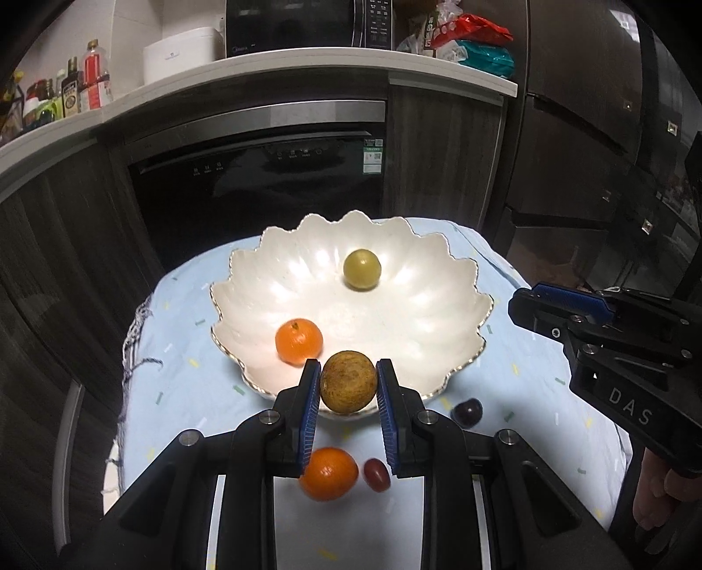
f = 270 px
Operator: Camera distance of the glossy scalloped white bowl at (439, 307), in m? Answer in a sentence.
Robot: The glossy scalloped white bowl at (439, 307) sits 0.299 m from the camera.
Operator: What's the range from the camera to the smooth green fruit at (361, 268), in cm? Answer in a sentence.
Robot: The range from the camera to the smooth green fruit at (361, 268) is 31.6 cm.
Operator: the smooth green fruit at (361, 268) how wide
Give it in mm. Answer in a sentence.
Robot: A gripper closing on the smooth green fruit at (361, 268) needs an opening of about 46 mm.
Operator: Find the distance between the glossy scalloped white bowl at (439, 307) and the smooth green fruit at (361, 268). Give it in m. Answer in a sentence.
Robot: The distance separating the glossy scalloped white bowl at (439, 307) and the smooth green fruit at (361, 268) is roughly 0.102 m.
